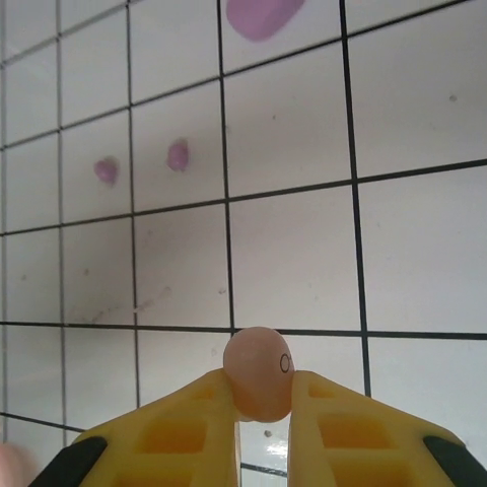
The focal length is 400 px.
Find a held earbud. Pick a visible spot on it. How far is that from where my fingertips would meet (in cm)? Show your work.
Where the fingertips would meet: pixel (263, 395), depth ≈ 9.3 cm
Held earbud: pixel (258, 372), depth ≈ 8.3 cm
Ahead = object depth − fingertip depth = 8.3 − 9.3 = -1.0 cm
Right of the fingertips ≈ -0.1 cm
Down from the fingertips ≈ -0.8 cm
Distance = √(ahead² + right² + down²) = √((-1.0)² + (-0.1)² + (-0.8)²) = 1.3 cm
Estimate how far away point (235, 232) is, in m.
0.307
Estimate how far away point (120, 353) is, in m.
0.360
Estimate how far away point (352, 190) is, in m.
0.266
